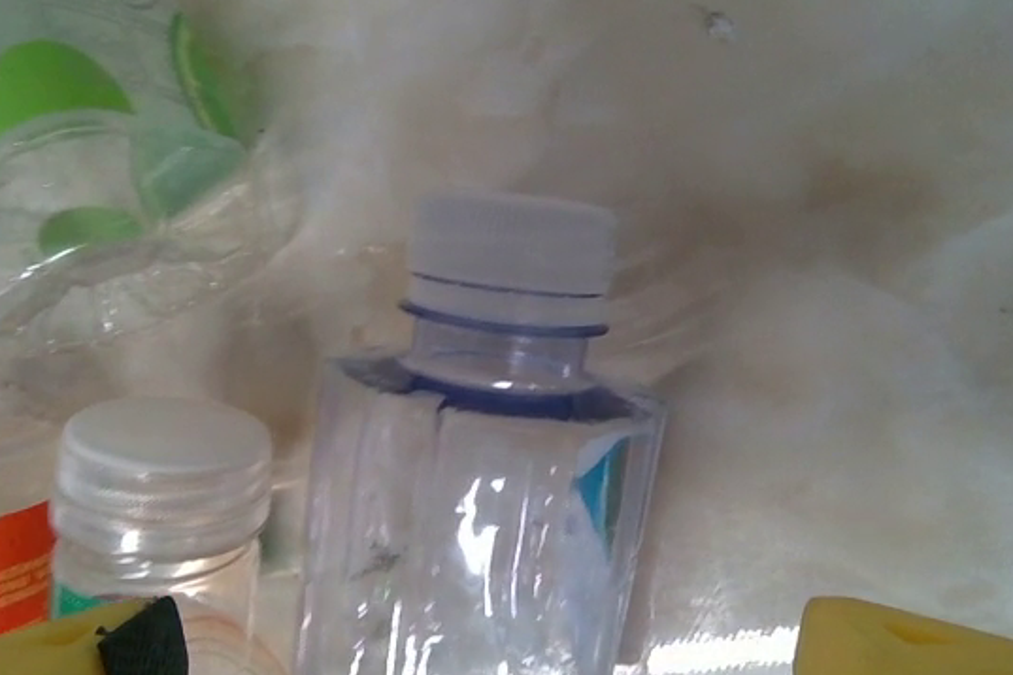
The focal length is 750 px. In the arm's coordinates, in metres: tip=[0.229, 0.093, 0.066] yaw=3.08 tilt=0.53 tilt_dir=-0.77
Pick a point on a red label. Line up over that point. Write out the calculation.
Red label: pixel (17, 543)
Spot straight below the gripper: (605, 503)
Gap right in the image ≈ -0.117 m
Gap up in the image ≈ -0.013 m
Image right, in the arm's axes = (cos(yaw), sin(yaw)) = (cos(3.08), sin(3.08)) = (-0.998, 0.062)
Image up, in the arm's axes = (-sin(yaw), cos(yaw)) = (-0.062, -0.998)
Move = gap right × image right + gap up × image up = -0.117 × (-0.998, 0.062) + (-0.013) × (-0.062, -0.998) = (0.118, 0.006) m
Target = tip + move = (0.229, 0.093) + (0.118, 0.006) = (0.347, 0.099) m
Length of the move = √(0.118² + 0.006²) = 0.118 m
Lined up to begin with (within 0.02 m)? 0.118 ≥ 0.02, so no
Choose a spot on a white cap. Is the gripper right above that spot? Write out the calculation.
White cap: pixel (512, 261)
Spot straight below the gripper: (605, 503)
Gap right in the image ≈ -0.003 m
Gap up in the image ≈ 0.046 m
Image right, in the arm's axes = (cos(yaw), sin(yaw)) = (cos(3.08), sin(3.08)) = (-0.998, 0.062)
Image up, in the arm's axes = (-sin(yaw), cos(yaw)) = (-0.062, -0.998)
Move = gap right × image right + gap up × image up = -0.003 × (-0.998, 0.062) + 0.046 × (-0.062, -0.998) = (0.000, -0.046) m
Target = tip + move = (0.229, 0.093) + (0.000, -0.046) = (0.229, 0.047) m
Length of the move = √(0.000² + (-0.046)²) = 0.046 m
Lined up (within 0.02 m)? 0.046 ≥ 0.02, so no
